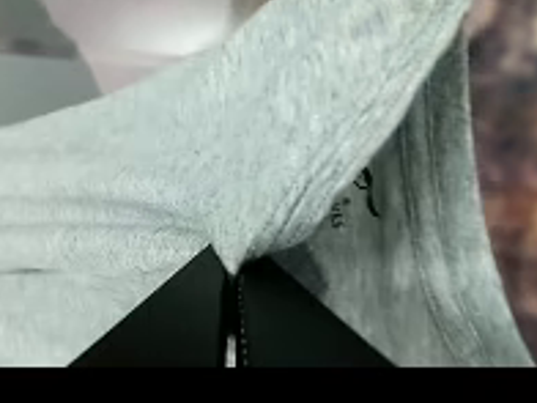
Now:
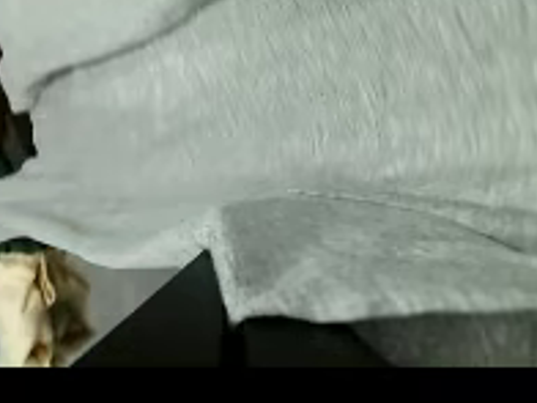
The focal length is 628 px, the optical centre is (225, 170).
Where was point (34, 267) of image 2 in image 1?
out of view
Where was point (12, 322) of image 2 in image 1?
out of view
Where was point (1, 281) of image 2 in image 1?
out of view
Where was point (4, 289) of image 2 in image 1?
out of view
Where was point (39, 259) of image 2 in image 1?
out of view
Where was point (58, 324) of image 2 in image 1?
out of view
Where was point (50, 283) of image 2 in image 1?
out of view
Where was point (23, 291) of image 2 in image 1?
out of view
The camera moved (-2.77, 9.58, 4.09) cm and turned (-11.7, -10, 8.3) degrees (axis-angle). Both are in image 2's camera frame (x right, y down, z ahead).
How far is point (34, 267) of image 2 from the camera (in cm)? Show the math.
Match in image 1: out of view, so can't triangulate
Estimated depth ≈ 74.3 cm
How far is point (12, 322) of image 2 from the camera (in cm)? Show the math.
Match in image 1: out of view, so can't triangulate
Estimated depth ≈ 77.0 cm
